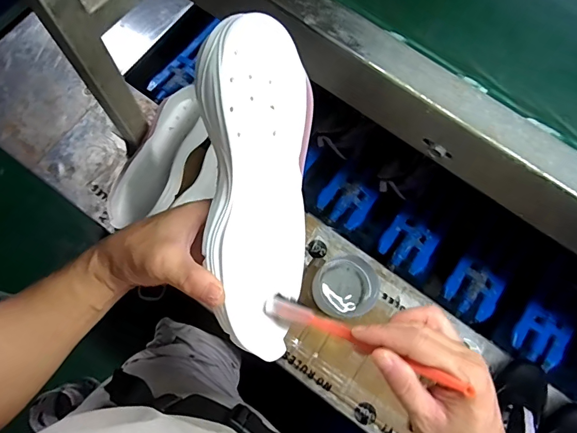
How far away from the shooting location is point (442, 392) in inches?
11.55

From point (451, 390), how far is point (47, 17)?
1.681 feet

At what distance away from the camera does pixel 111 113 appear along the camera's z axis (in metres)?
0.616

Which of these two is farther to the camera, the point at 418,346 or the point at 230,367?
the point at 230,367

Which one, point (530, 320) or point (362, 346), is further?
point (530, 320)

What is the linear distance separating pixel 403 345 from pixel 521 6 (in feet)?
1.140

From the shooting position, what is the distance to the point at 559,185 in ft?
1.153

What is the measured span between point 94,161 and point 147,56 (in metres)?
0.235

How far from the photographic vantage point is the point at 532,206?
387 millimetres

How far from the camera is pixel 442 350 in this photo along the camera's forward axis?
29.7 centimetres

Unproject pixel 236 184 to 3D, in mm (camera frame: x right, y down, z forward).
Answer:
(-40, -24, 312)

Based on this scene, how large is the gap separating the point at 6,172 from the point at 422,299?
143.4 centimetres

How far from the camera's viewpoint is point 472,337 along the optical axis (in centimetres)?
68.1

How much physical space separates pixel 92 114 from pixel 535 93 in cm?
69.3

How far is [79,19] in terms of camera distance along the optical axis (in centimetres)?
44.8

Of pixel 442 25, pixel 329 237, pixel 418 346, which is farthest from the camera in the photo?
pixel 329 237

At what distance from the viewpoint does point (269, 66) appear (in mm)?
331

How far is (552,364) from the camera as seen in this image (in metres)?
0.701

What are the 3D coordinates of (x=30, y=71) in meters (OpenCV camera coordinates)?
(-0.474, -0.267, 0.749)

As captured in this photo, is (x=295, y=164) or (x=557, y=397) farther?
(x=557, y=397)

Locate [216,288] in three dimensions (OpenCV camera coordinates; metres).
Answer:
(-0.053, 0.054, 0.303)

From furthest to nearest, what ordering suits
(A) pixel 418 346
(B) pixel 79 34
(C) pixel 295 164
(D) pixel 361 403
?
(D) pixel 361 403, (B) pixel 79 34, (C) pixel 295 164, (A) pixel 418 346

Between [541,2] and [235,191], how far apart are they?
35.9cm
